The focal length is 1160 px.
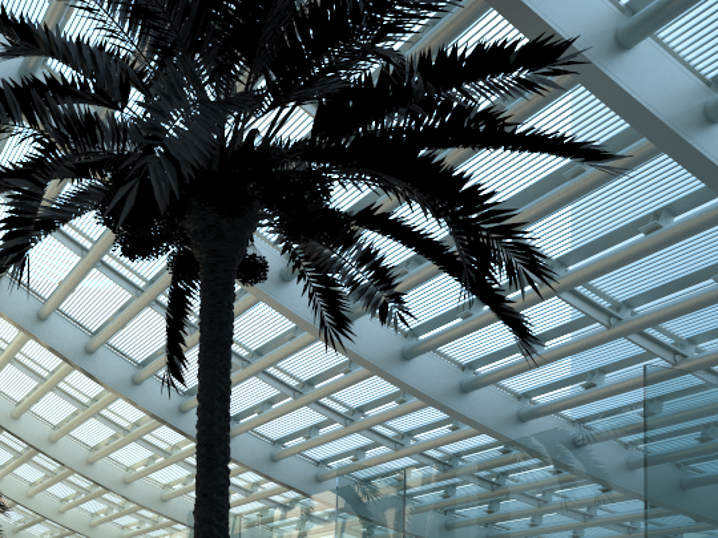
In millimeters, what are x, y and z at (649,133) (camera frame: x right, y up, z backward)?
(2249, 998, -9870)

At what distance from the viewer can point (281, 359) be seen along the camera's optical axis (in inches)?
657

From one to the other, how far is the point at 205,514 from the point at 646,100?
4.77 m

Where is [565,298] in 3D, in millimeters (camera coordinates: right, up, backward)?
(2196, -344, -12959)

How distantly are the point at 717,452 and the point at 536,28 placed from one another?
4962mm

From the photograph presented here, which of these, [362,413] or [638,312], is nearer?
[638,312]

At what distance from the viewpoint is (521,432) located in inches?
624

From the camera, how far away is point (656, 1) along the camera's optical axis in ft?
30.7

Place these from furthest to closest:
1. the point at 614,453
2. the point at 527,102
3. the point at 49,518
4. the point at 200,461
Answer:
the point at 49,518 > the point at 527,102 > the point at 200,461 > the point at 614,453

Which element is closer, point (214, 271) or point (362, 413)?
point (214, 271)

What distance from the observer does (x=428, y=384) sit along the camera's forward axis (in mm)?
15345

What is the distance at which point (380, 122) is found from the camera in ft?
29.9

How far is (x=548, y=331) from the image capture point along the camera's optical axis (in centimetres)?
1434

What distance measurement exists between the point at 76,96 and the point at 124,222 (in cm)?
112

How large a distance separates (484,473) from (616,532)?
123 centimetres

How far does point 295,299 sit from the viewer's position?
14.8m

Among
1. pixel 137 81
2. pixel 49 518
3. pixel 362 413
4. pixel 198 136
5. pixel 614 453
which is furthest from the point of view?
pixel 49 518

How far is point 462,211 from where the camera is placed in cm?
741

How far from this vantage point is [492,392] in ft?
51.8

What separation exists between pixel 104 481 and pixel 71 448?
1.04 m

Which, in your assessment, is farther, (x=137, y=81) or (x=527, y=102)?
(x=527, y=102)

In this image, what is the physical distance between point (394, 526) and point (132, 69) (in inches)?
156

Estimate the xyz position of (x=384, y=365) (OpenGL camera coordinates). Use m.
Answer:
(0.34, -1.23, -15.10)
